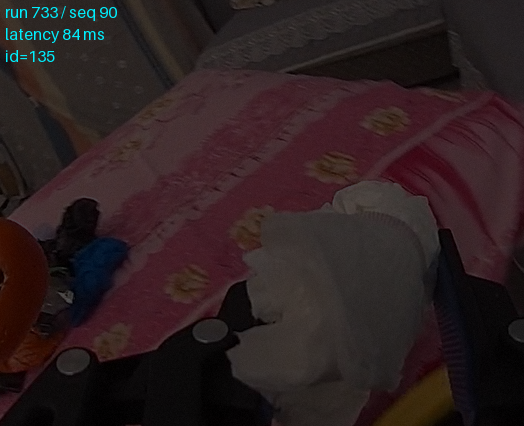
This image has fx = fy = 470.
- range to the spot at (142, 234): 53.6 cm
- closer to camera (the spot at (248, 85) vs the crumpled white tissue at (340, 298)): The crumpled white tissue at (340, 298)
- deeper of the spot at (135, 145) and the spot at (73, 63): The spot at (73, 63)
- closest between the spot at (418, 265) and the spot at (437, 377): The spot at (418, 265)
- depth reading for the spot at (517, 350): 7.2 cm
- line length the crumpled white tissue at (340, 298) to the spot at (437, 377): 21.8 cm
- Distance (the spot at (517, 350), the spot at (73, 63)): 258.6 cm
